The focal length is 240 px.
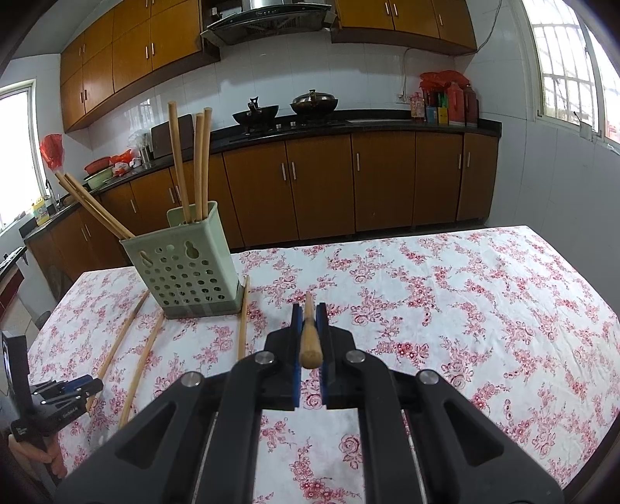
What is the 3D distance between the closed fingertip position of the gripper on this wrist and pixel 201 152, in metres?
0.16

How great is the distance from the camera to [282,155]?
4.207 feet

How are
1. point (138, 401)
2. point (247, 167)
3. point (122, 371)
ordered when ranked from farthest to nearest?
point (247, 167), point (122, 371), point (138, 401)

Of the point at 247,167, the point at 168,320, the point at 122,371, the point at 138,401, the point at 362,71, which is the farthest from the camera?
the point at 362,71

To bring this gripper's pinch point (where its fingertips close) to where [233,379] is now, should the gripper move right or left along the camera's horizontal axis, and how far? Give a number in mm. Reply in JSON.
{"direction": "left", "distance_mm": 25}

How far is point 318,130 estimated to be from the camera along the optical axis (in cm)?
121.8

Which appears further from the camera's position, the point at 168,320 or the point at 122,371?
the point at 168,320

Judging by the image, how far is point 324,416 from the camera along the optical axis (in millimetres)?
183

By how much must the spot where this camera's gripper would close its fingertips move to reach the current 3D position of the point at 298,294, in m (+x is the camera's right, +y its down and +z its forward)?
(-0.017, 0.022, 0.204)

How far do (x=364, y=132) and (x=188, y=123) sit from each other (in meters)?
1.40

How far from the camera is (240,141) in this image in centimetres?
126.0

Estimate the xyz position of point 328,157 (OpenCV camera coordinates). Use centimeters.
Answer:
(10.9, -54.9, 130.1)

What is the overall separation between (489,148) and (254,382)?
193.4cm

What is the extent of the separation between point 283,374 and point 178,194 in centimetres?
159.5

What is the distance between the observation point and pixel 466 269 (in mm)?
331

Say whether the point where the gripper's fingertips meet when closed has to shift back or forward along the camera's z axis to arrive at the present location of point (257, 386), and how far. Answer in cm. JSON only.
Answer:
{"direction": "back", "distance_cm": 6.5}

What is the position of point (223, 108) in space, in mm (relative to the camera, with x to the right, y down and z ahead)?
(-684, -1153, 1558)

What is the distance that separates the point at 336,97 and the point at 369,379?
6.442ft

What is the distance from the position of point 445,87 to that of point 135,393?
2.17 metres

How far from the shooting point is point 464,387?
0.18 meters

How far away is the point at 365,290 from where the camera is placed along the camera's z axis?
0.33 metres

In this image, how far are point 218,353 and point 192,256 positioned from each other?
12.0cm

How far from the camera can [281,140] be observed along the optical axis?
1.24 meters

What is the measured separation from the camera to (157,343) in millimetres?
266

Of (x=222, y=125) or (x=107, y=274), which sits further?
(x=222, y=125)

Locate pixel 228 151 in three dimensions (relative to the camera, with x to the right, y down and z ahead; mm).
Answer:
(-474, -593, 1246)

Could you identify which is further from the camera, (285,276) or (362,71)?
(362,71)
